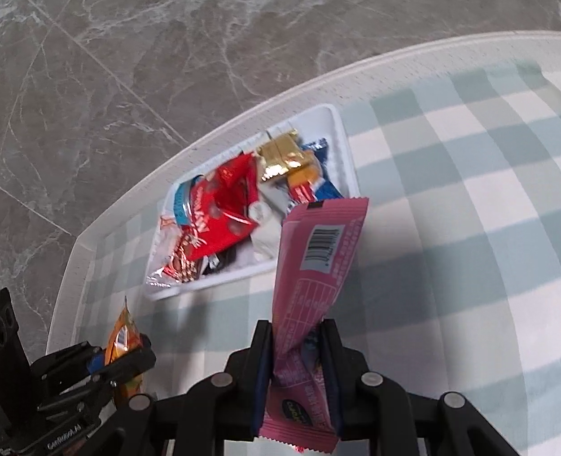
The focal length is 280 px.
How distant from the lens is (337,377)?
7.4 centimetres

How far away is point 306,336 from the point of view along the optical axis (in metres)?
0.10

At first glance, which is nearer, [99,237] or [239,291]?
[239,291]

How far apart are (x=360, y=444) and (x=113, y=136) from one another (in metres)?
0.48

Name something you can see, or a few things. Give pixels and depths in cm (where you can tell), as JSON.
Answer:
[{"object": "pink wrapper", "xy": [316, 270], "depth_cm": 10.8}, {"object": "woven-looking checked cloth", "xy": [496, 217], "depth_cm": 16.3}, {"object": "floor", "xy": [159, 37]}, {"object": "white tray", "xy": [345, 149], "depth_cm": 24.2}]

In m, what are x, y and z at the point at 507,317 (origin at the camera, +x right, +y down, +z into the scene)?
(0.149, 0.054, 0.126)

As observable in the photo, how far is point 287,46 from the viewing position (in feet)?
0.86

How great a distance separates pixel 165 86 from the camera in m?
0.30

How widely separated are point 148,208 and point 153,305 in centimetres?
20.8

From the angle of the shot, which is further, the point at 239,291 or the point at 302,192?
the point at 239,291

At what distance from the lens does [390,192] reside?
22.8cm

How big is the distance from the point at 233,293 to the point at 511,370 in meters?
0.25

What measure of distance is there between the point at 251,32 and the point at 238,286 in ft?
0.91

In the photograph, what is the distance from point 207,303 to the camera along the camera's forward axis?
0.28m

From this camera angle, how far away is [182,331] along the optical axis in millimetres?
275

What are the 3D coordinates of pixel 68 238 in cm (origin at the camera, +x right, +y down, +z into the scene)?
(-54.7, 0.9, 54.9)

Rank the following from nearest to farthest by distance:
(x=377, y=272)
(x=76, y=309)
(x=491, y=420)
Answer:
(x=491, y=420)
(x=377, y=272)
(x=76, y=309)

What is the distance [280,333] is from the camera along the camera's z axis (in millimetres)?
101
